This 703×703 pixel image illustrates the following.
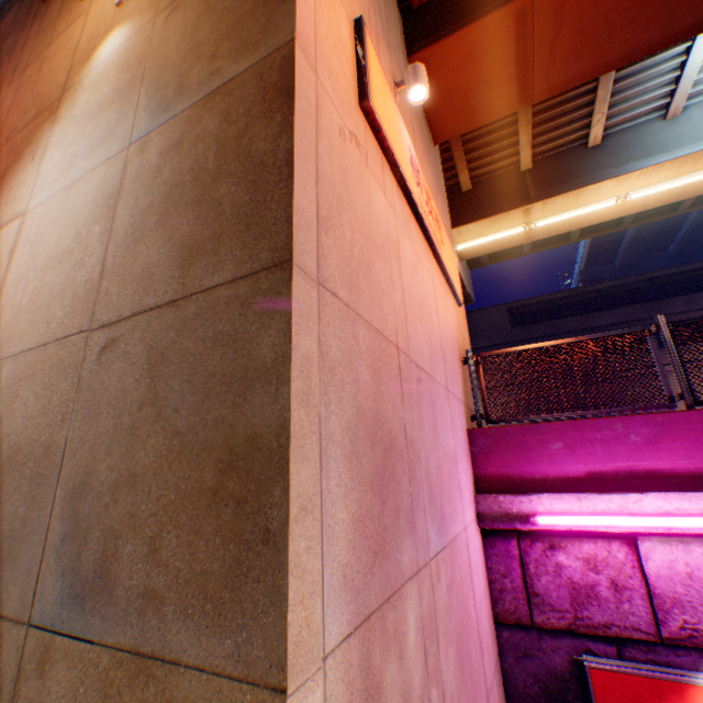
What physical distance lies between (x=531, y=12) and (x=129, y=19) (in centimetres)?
631

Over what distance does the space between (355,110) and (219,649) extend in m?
3.46

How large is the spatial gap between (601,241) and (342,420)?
50151 millimetres

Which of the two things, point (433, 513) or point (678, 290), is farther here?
point (678, 290)

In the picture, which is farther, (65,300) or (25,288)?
(25,288)

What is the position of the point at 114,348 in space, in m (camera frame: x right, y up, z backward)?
(-1.34, 0.02, -2.00)

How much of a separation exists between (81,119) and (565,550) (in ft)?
22.5

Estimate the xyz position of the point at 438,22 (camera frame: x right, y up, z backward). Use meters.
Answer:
(1.61, 6.08, -6.49)

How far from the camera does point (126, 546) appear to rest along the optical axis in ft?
5.04

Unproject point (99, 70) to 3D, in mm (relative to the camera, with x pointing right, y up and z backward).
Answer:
(-2468, 2748, -3441)

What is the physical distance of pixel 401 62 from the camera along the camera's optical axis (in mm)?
5867

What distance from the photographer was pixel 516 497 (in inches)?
173

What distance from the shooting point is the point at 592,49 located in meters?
6.55

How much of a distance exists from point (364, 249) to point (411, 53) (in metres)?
6.49

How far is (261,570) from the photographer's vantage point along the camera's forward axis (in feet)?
3.99

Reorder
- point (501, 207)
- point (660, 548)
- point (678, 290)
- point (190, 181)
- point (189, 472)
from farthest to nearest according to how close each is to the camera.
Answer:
point (678, 290), point (501, 207), point (660, 548), point (190, 181), point (189, 472)

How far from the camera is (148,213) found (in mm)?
2242

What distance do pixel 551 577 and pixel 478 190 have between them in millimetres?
10720

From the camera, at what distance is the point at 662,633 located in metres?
3.64

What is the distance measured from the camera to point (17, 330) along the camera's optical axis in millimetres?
2658

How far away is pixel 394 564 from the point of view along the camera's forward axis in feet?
6.43

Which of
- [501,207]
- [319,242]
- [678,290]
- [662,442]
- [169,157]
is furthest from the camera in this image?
[678,290]

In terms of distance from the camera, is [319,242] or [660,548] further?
[660,548]
